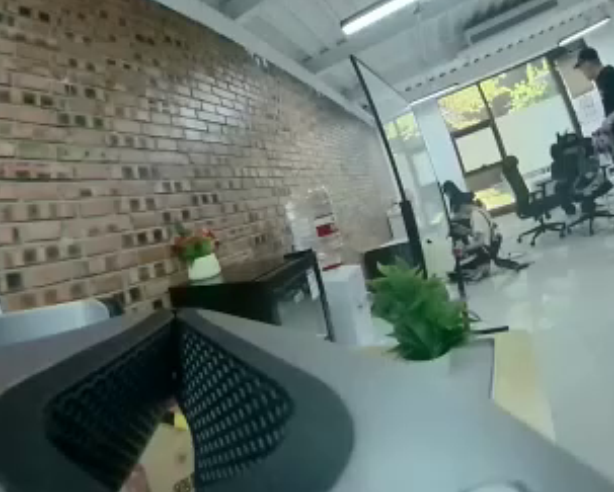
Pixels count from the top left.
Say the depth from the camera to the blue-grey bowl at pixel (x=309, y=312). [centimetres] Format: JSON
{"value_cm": null}

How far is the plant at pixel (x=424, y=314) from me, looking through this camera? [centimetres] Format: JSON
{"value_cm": 64.8}

